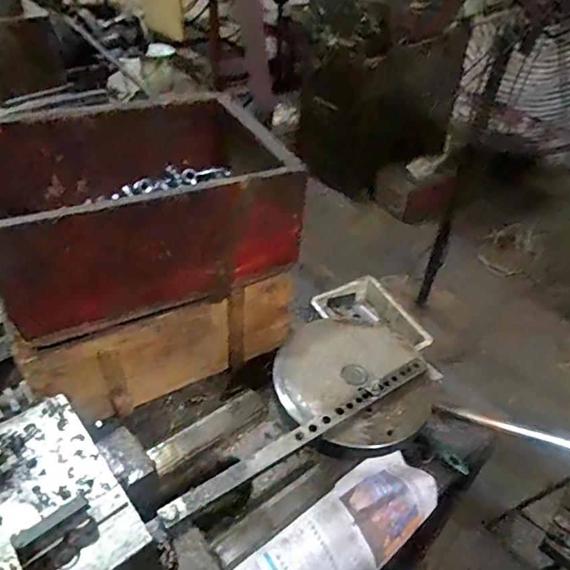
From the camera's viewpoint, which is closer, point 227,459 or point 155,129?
point 227,459

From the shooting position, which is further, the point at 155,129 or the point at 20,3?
the point at 20,3

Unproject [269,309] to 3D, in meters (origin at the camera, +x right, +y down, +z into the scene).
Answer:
(-0.021, 0.035, 0.707)

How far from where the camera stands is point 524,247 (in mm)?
2448

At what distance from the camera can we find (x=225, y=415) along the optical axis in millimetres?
555

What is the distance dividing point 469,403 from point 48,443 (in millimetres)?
1730

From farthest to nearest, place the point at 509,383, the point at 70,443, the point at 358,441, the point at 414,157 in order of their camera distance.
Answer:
the point at 414,157, the point at 509,383, the point at 358,441, the point at 70,443

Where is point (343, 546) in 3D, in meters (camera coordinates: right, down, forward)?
(0.067, 0.299, 0.549)

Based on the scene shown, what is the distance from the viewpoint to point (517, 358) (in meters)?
1.846

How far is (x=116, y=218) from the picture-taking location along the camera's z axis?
0.517 meters

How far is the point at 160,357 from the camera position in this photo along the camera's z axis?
0.663 metres

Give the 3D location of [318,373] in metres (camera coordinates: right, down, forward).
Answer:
(0.040, 0.105, 0.581)

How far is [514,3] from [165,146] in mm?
917

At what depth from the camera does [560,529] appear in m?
0.669

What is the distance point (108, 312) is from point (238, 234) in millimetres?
175

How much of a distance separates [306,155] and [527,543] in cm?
214.9

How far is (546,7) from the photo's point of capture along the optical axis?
43.04 inches

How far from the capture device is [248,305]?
68.3 centimetres

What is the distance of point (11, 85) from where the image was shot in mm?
1067

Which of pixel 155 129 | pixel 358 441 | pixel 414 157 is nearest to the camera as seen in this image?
pixel 358 441

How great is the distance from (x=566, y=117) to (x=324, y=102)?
107.7cm

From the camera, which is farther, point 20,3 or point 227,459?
point 20,3

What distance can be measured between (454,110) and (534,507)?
5.890 ft
